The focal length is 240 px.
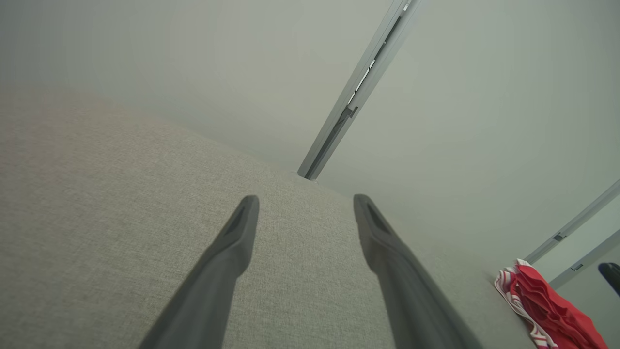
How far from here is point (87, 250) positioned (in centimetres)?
16.1

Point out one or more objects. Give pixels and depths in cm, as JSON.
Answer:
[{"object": "garment", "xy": [547, 308], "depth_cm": 37.7}]

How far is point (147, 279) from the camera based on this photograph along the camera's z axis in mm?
166

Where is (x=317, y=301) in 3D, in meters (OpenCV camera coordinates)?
(0.007, 0.111, 0.221)

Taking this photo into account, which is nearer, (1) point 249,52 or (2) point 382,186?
(1) point 249,52

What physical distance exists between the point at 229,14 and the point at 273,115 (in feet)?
0.828

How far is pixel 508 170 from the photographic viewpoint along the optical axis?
2.609ft

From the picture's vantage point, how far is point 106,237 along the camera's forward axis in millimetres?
175

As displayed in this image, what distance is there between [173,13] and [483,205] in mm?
1115

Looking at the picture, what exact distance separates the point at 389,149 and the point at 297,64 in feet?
1.213

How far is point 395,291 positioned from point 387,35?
0.699m

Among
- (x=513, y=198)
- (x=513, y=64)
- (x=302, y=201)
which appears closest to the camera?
(x=302, y=201)

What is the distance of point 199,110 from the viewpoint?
25.50 inches

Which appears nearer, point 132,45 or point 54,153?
point 54,153

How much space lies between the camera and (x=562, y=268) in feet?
2.883

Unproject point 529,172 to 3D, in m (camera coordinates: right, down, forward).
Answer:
(0.760, -0.036, 0.800)

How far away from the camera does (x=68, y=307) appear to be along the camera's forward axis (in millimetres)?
132

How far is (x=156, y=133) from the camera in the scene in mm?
332
